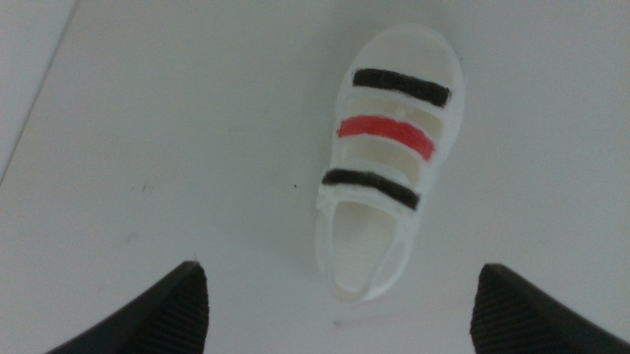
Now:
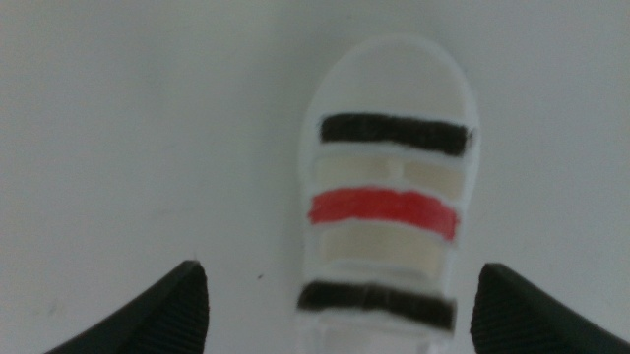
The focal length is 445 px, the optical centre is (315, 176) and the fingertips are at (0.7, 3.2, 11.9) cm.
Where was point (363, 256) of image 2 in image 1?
[368, 157]
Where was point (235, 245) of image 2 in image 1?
[281, 160]
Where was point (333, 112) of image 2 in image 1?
[363, 67]
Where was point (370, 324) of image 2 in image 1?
[365, 197]
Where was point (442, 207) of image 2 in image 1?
[424, 138]
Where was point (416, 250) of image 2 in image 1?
[403, 161]
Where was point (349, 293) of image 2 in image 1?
[355, 176]
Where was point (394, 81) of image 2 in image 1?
[408, 54]
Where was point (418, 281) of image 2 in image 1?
[400, 178]
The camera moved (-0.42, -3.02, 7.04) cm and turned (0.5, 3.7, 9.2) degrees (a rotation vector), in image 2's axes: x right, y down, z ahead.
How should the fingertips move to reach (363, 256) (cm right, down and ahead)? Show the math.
Same point in image 1: (368, 157)
Lens distortion: small
Corrected for the turn = (368, 157) rotated by (-0.5, -3.7, -9.2) degrees = (336, 155)
Parallax in y = 155 − 256 = -101 px
Pixels from centre = 155 − 176 = -21 px
Depth = (focal length × move down − pixels from centre × move ahead) / parallax = (445 × (-3.02) − (-21) × 7.04) / (-101) = (-1343.9 − (-147.84)) / (-101) = -1196.06 / (-101) = 11.8 cm
Right of the camera = (x − centre x) × depth / focal length = (363 − 315) × 11.8 / 445 = 1.3 cm
Down from the camera = (y − centre y) × depth / focal length = (256 − 176) × 11.8 / 445 = 2.1 cm
From the fingertips = (right, down, depth) − fingertips = (1.3, 2.1, 11.8) − (0.7, 3.2, 11.9) = (0.6, -1.1, -0.1) cm
Would closing now pinch that exact spot? yes
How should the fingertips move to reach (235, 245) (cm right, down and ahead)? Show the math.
Same point in image 1: (281, 160)
Lens distortion: small
Corrected for the turn = (281, 160) rotated by (-0.5, -3.7, -9.2) degrees = (250, 172)
Parallax in y = 172 − 245 = -73 px
Pixels from centre = 172 − 176 = -4 px
Depth = (focal length × move down − pixels from centre × move ahead) / parallax = (445 × (-3.02) − (-4) × 7.04) / (-73) = (-1343.9 − (-28.16)) / (-73) = -1315.74 / (-73) = 18.0 cm
Right of the camera = (x − centre x) × depth / focal length = (235 − 315) × 18.0 / 445 = -3.2 cm
Down from the camera = (y − centre y) × depth / focal length = (245 − 176) × 18.0 / 445 = 2.8 cm
From the fingertips = (right, down, depth) − fingertips = (-3.2, 2.8, 18.0) − (0.7, 3.2, 11.9) = (-3.9, -0.4, 6.1) cm
Would closing now pinch that exact spot? no
